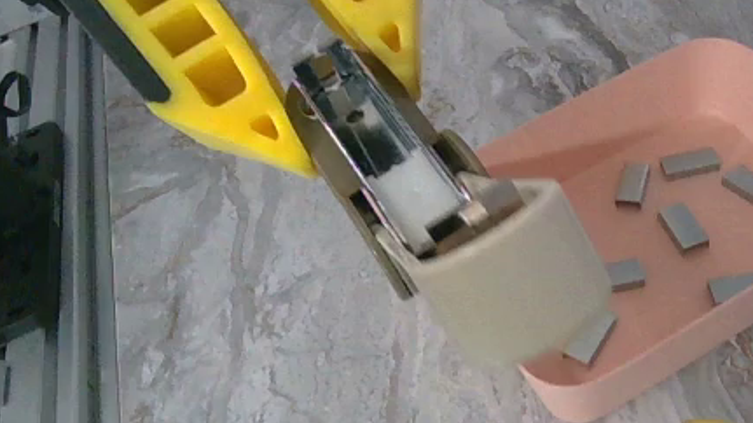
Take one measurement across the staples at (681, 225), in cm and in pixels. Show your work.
Real size: about 2.4 cm
Opposite edges: (668, 206), (696, 247)
Apparent size = sqrt((696 - 668)^2 + (247 - 206)^2) = 50 px
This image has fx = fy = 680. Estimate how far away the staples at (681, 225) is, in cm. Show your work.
Distance = focal length * real size / apparent size = 680 * 2.4 / 50 = 32.6 cm
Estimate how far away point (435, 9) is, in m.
0.506
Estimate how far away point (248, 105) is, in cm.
15.1
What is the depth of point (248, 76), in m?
0.150
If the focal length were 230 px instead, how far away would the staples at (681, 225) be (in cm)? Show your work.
Distance = focal length * real size / apparent size = 230 * 2.4 / 50 = 11.0 cm
